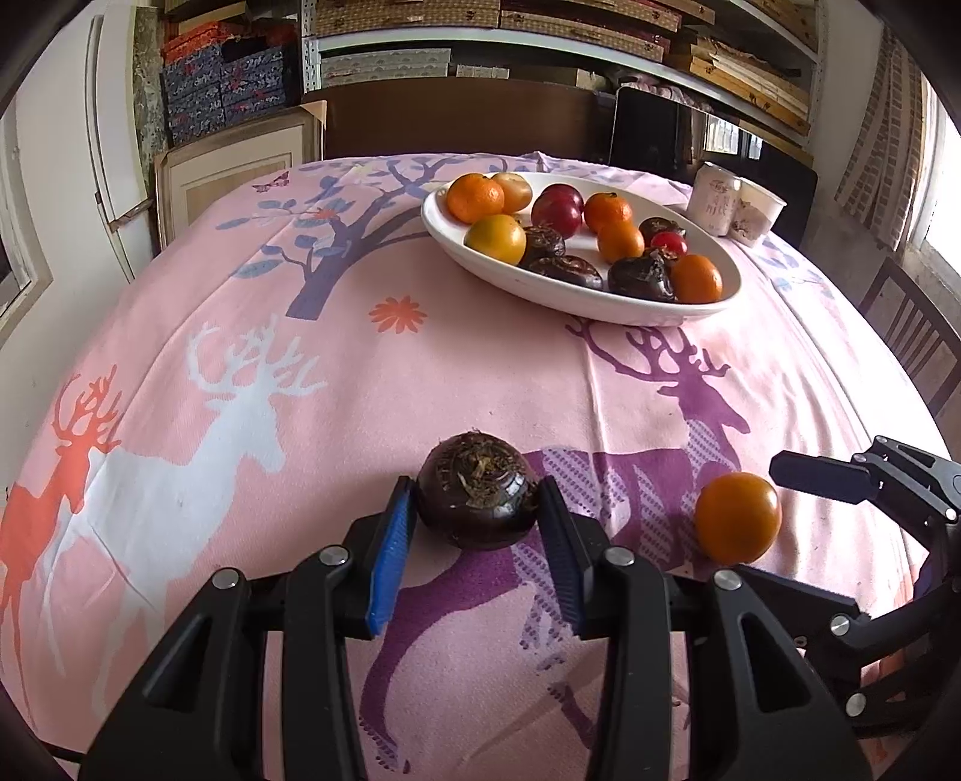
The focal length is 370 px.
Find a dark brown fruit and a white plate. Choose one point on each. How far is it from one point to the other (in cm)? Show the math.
Dark brown fruit: at (475, 483), depth ≈ 10.7 cm
White plate: at (572, 299), depth ≈ 17.8 cm
Difference across the image ≈ 8.9 cm
Depth difference = 17.8 − 10.7 = 7.1 cm
Straight-line distance = √(difference across the image² + depth difference²) = √(8.9² + 7.1²) = 11.4 cm
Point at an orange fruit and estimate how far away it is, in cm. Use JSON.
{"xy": [475, 196], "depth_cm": 25.7}
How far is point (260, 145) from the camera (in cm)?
78.1
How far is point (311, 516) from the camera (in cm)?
12.7
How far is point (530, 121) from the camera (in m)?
0.875
